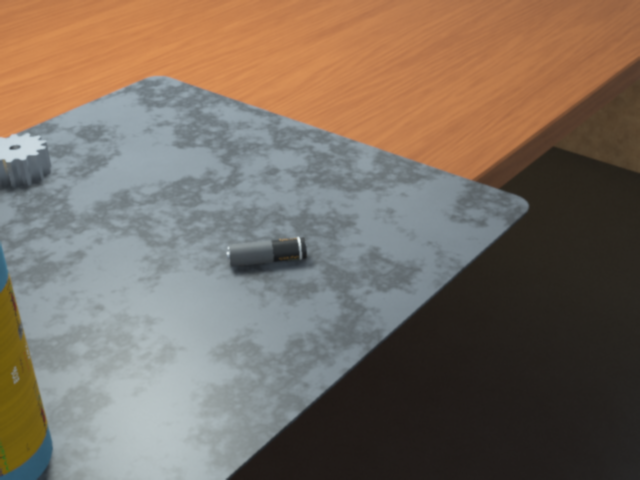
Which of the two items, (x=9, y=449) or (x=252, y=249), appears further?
(x=252, y=249)

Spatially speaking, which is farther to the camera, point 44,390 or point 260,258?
point 260,258

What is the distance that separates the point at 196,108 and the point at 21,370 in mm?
416

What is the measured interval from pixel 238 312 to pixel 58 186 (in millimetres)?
215

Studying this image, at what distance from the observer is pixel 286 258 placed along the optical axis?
0.57 metres

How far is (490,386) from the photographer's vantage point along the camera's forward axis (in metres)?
1.36

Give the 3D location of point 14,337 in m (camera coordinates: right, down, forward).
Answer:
(-0.135, 0.043, 0.391)

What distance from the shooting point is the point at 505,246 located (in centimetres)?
167.6

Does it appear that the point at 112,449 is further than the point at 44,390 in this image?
No

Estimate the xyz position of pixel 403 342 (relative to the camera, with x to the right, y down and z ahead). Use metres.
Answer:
(0.137, 0.168, 1.447)

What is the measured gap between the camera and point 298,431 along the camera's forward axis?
128.4 centimetres

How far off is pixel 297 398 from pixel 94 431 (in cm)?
10.6

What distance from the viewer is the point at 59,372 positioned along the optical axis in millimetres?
491

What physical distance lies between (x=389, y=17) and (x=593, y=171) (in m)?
1.08

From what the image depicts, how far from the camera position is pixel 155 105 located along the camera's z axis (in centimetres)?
78.3

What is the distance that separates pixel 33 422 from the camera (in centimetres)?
41.6

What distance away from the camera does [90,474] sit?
429mm
